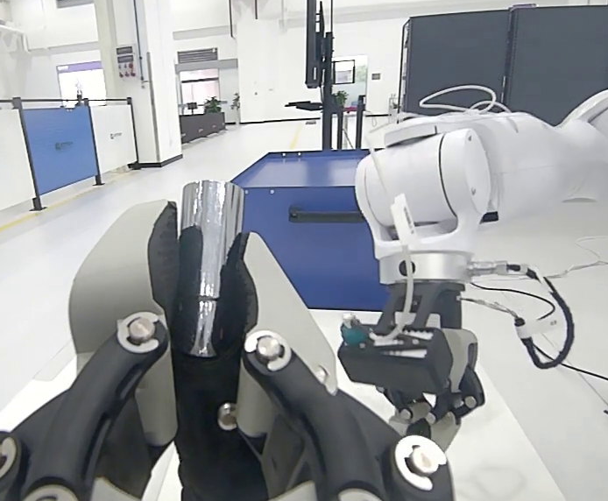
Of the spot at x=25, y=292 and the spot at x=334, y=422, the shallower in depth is the spot at x=334, y=422.
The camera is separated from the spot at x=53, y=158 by 4331 millimeters.
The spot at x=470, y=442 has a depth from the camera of 497 millimeters.
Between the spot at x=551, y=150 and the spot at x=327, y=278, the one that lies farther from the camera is the spot at x=327, y=278.
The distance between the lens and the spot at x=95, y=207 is 4095 millimeters.
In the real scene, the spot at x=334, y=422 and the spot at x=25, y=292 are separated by 2625 millimeters, point to point.
